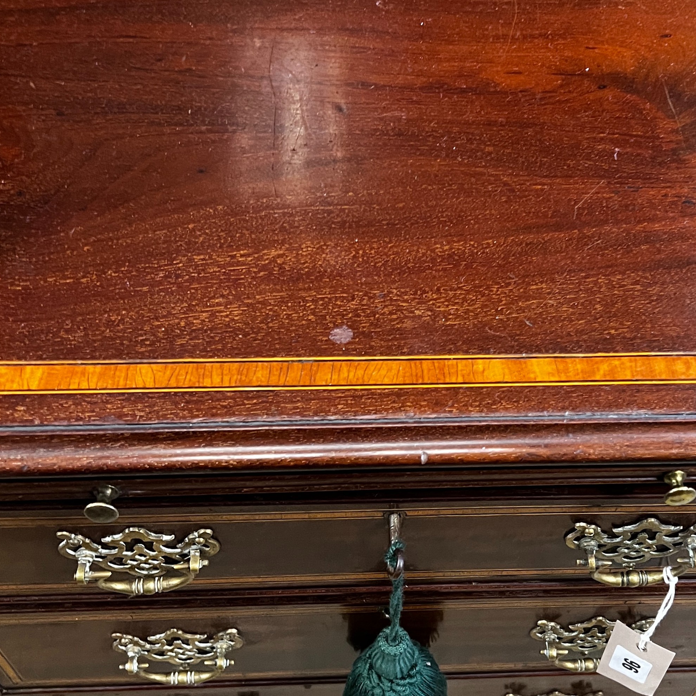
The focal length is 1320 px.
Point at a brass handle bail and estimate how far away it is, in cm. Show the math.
Location: (138, 559)
Edges: (62, 556), (220, 550)
Apparent size = sqrt((220 - 62)^2 + (556 - 550)^2) = 158 px
True size ≈ 10.4 cm
Distance from the camera = focal length * true size / apparent size = 1320 * 10.4 / 158 = 86.9 cm
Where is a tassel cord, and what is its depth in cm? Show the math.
Location: (397, 582)
Edges: (395, 630), (397, 539)
Apparent size = sqrt((397 - 395)^2 + (630 - 539)^2) = 91 px
True size ≈ 6.1 cm
Distance from the camera = focal length * true size / apparent size = 1320 * 6.1 / 91 = 88.5 cm
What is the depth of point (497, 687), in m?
1.091
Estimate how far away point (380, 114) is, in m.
0.911
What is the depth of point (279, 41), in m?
0.940
